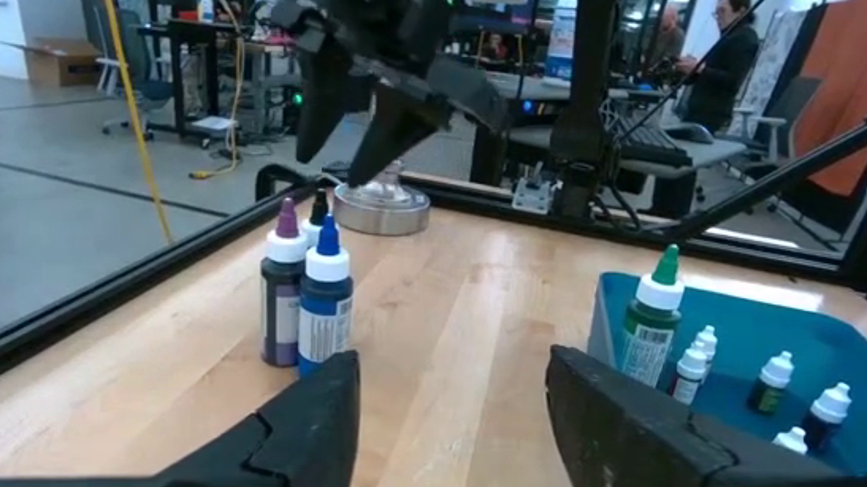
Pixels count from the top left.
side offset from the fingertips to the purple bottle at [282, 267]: left: 0.089 m
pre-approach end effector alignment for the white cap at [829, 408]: right: 0.267 m, down: 0.140 m
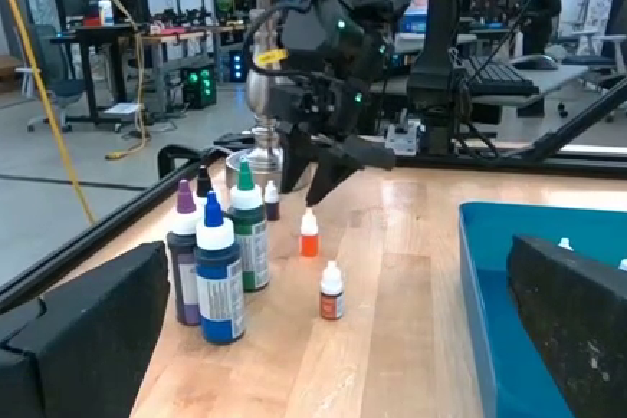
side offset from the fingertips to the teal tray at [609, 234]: right: 0.262 m
